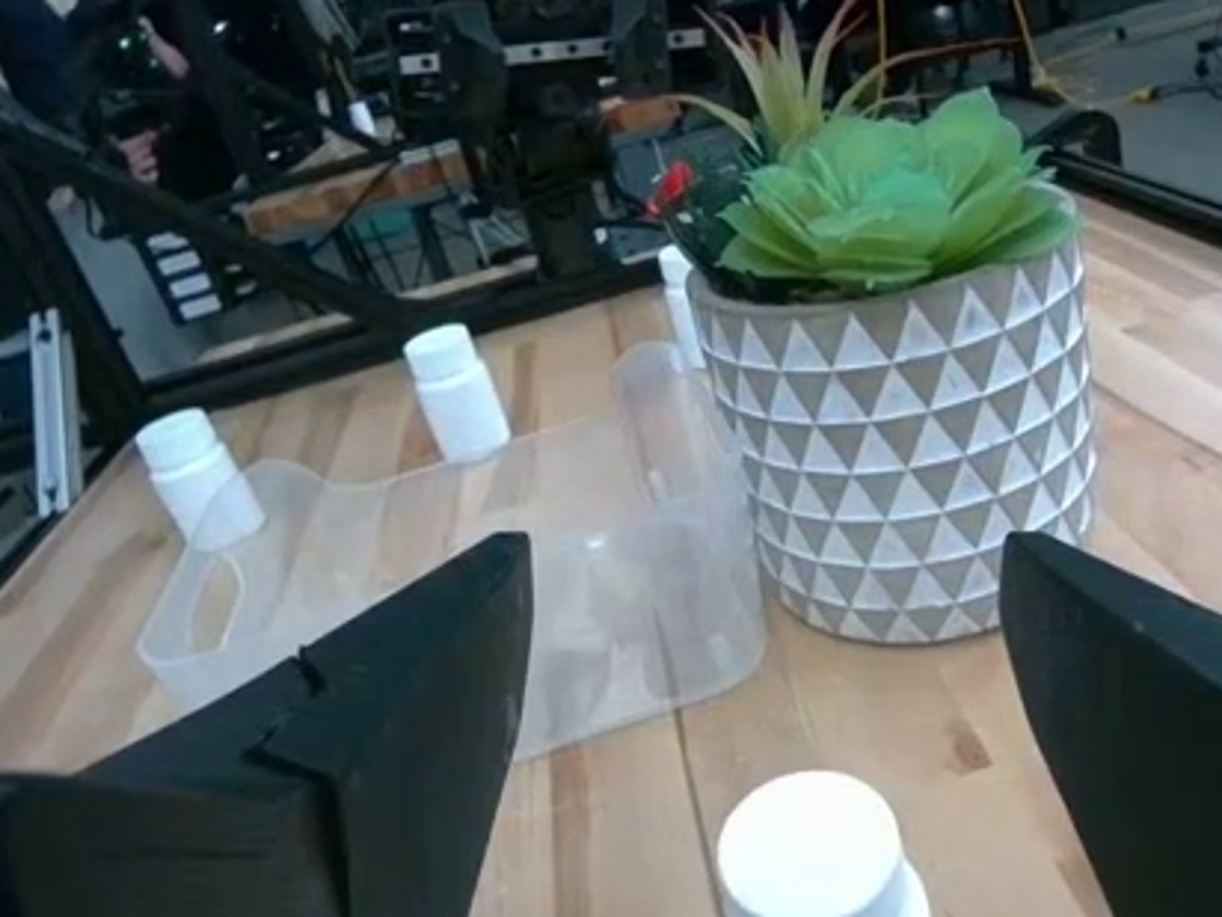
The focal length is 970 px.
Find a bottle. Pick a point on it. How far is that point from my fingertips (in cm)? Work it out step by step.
Where the fingertips would meet: pixel (791, 584), depth ≈ 10.9 cm
Bottle: pixel (811, 871), depth ≈ 18.4 cm
Forward = object depth − fingertip depth = 18.4 − 10.9 = 7.5 cm
Right of the fingertips ≈ 1.1 cm
Down from the fingertips ≈ 6.8 cm
Straight-line distance = √(forward² + right² + down²) = √(7.5² + 1.1² + 6.8²) = 10.2 cm
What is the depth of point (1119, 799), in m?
0.083
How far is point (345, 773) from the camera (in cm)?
6.1
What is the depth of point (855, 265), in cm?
27.3
